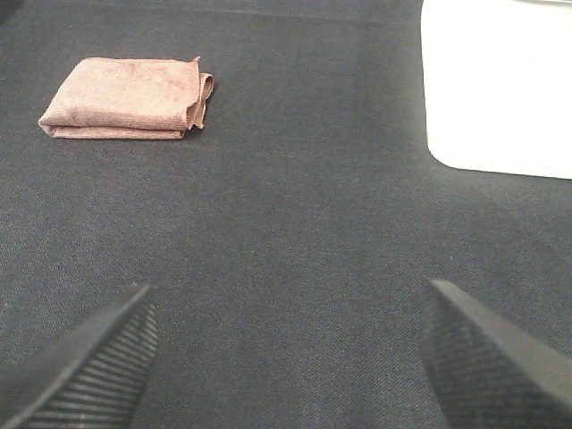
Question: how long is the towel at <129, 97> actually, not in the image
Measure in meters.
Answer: 0.17 meters

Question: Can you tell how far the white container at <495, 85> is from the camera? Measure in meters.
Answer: 0.55 meters

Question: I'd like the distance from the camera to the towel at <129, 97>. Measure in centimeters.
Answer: 52 centimeters

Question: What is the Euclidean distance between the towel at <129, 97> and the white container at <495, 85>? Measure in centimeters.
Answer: 44 centimeters

